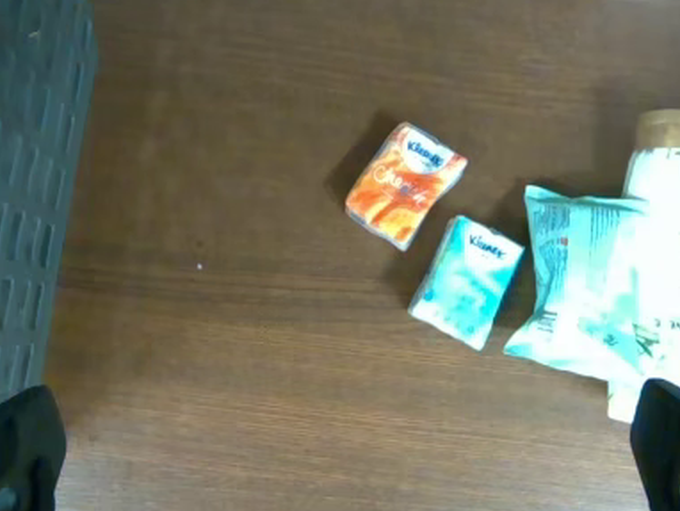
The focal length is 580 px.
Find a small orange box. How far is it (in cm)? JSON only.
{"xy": [412, 173], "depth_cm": 39.6}
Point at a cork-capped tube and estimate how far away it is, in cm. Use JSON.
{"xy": [668, 129], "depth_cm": 38.9}
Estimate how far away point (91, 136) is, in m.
0.42
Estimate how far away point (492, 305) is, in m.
0.38
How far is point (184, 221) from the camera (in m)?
0.41
